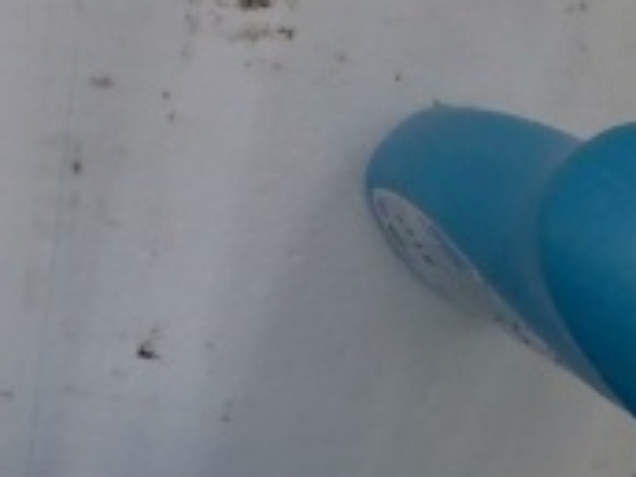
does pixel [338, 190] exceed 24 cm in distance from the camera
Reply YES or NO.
YES
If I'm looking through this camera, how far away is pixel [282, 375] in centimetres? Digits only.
32.1
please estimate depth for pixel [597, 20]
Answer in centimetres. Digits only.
32.1
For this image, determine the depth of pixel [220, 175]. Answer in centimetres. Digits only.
30.4
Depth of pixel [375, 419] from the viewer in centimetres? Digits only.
33.1
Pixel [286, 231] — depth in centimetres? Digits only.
31.2
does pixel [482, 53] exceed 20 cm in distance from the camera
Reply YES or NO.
YES
